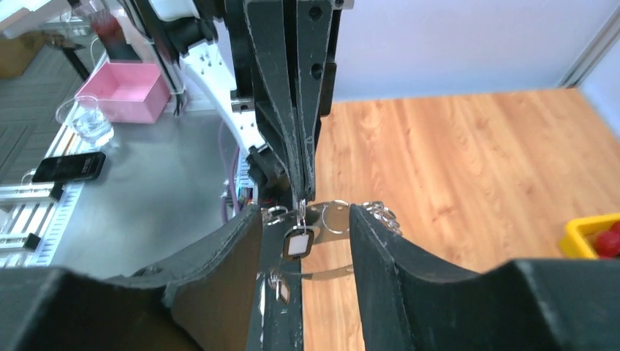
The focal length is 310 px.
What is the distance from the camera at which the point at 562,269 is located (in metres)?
0.034

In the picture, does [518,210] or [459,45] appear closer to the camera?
[518,210]

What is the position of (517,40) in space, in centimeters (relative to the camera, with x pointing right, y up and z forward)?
(49.1, 31.1, 72.5)

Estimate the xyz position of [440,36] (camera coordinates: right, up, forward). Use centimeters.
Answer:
(30.6, 31.3, 71.3)

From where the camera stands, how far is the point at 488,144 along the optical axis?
696 mm

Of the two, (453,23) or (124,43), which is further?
(124,43)

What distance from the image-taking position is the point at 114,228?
0.616 m

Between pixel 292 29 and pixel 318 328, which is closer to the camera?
pixel 292 29

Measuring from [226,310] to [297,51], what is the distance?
14.9 cm

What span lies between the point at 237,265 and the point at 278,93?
0.121 m

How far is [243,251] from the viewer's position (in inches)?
4.17

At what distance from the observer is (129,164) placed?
2.312 feet

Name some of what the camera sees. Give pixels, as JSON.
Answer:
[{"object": "dark-framed tag", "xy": [300, 243]}, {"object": "thin metal strip", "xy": [329, 273]}]

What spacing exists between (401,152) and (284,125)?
0.545 metres

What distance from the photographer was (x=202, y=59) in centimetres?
50.2

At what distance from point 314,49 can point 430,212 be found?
1.653 feet

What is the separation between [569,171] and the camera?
64.4cm

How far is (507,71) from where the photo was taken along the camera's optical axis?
794 millimetres
